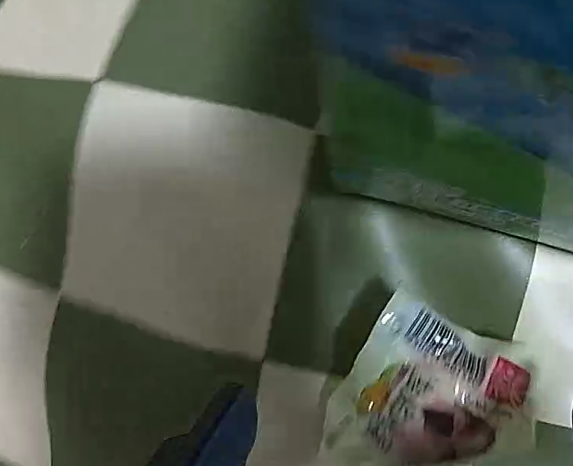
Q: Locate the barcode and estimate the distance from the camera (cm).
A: (445, 345), 12.5 cm
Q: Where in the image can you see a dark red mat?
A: No dark red mat visible.
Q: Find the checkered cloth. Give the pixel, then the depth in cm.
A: (27, 121), 15.0 cm
